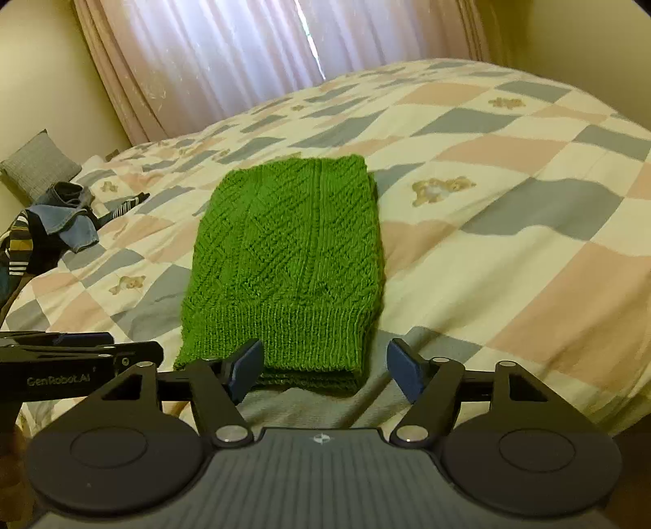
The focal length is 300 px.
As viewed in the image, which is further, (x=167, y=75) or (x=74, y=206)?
(x=167, y=75)

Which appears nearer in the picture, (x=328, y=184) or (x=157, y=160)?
(x=328, y=184)

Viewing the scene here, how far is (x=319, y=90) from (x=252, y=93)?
2.810 ft

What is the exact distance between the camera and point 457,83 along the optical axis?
52.7cm

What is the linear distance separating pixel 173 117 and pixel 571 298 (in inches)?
89.19

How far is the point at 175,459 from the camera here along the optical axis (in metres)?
0.045

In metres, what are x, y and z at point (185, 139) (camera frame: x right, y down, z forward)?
(-0.649, -0.635, 1.201)

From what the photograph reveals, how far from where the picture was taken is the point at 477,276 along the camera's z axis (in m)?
0.206

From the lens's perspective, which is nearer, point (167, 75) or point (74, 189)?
point (74, 189)

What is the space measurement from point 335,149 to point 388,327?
16.18 inches

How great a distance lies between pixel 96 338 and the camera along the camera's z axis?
0.177m

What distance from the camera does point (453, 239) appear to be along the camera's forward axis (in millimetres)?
258

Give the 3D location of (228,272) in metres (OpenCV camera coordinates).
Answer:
(-0.085, -0.004, 0.258)

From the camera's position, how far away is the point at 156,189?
32.41 inches

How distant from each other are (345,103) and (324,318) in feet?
2.543

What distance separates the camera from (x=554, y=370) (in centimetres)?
15.1

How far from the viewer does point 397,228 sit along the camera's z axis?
0.952 ft
